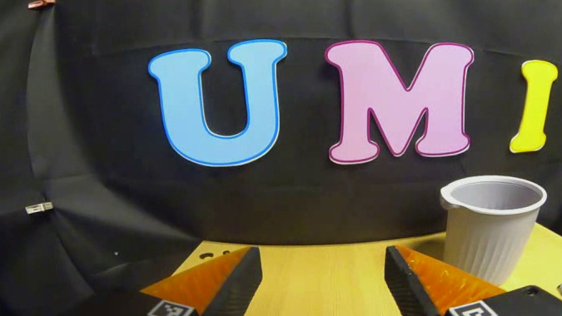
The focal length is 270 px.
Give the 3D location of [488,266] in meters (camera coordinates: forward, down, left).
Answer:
(0.381, 0.274, -0.406)

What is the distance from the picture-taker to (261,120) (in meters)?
0.565

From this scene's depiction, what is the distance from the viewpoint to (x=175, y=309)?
7.8 centimetres

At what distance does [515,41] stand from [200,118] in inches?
32.69

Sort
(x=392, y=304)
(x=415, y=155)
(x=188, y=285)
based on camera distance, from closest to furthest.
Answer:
(x=188, y=285) → (x=392, y=304) → (x=415, y=155)

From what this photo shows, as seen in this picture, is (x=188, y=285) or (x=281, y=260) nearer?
(x=188, y=285)

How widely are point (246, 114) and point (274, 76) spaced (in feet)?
0.355

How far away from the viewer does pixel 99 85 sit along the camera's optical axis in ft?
1.896

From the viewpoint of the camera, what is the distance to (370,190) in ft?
2.014

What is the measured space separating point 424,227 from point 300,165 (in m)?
0.401

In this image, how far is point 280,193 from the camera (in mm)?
640

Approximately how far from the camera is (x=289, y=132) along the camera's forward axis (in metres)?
0.579

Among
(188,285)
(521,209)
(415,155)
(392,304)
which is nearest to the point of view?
(188,285)

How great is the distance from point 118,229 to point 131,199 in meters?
0.119

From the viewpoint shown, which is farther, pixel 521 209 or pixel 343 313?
pixel 343 313

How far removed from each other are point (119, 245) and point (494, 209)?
3.337 ft

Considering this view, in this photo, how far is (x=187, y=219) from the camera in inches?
27.45

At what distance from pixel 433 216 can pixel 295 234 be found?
0.377 meters

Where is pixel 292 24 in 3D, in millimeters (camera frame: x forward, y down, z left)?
(491, -314, -16)

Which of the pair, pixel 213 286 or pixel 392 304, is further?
pixel 392 304

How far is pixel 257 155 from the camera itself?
597 millimetres

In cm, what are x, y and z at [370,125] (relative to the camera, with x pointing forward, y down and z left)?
(55.3, -7.8, -19.6)

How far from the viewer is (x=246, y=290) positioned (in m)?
0.129
